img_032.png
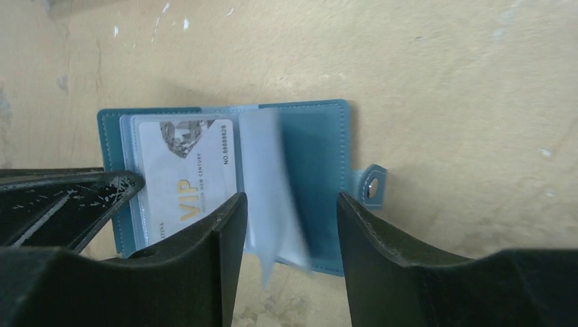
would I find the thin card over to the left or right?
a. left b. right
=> a. left
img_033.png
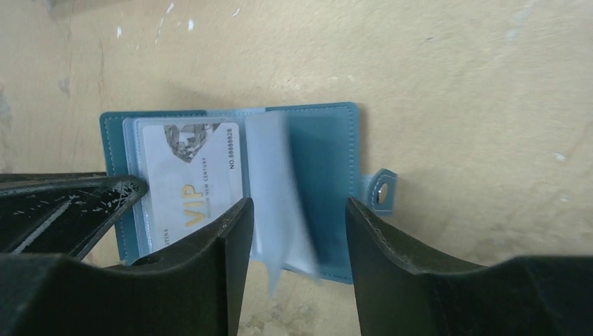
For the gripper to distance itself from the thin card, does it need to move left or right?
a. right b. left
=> a. right
